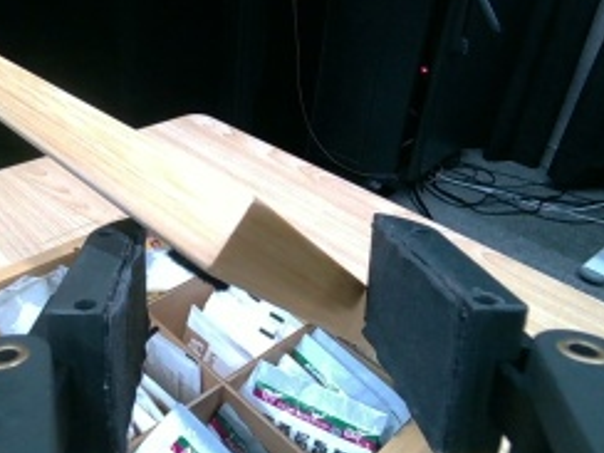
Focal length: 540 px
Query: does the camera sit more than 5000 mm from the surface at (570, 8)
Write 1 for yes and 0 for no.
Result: 0
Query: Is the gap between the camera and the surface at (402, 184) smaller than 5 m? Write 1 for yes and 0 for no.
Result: 1
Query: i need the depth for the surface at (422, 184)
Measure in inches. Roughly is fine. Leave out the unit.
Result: 84
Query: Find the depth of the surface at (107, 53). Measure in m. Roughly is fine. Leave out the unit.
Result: 1.10
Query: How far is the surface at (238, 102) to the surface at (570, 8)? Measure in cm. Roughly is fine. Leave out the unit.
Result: 127
